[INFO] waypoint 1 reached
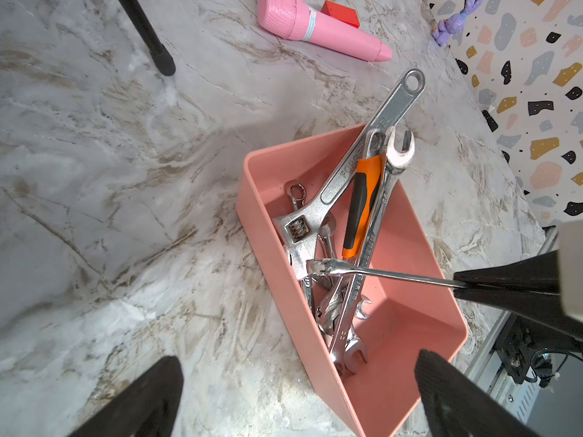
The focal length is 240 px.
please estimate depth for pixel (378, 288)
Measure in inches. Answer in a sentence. I'd estimate 12.1 inches.
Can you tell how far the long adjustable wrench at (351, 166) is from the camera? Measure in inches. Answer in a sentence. I'd estimate 9.8 inches.
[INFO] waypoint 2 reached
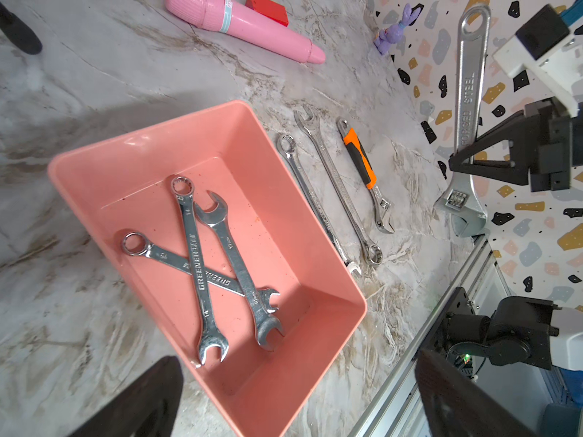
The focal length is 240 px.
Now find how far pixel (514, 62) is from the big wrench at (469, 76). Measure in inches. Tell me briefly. Close to 1.4 inches.
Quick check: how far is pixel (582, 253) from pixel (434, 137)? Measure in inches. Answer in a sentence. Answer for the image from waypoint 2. They're about 15.2 inches apart.
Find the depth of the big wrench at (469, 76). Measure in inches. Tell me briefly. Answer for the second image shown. 9.5 inches, roughly.
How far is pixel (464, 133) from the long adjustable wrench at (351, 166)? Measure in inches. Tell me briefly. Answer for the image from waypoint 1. About 16.0 inches apart.
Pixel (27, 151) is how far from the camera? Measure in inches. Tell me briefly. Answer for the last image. Estimated at 8.2 inches.
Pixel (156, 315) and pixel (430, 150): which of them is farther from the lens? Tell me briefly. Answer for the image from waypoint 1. Looks like pixel (430, 150).
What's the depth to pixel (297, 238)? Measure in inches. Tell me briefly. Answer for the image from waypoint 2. Looks like 10.6 inches.
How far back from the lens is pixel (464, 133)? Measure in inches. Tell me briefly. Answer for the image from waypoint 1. 19.7 inches from the camera.
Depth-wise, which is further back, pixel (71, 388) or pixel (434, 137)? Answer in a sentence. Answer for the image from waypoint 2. It's pixel (434, 137).
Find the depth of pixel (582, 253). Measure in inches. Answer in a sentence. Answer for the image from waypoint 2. It's about 19.5 inches away.
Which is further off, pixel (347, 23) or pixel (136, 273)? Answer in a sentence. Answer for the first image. Pixel (347, 23) is the more distant one.
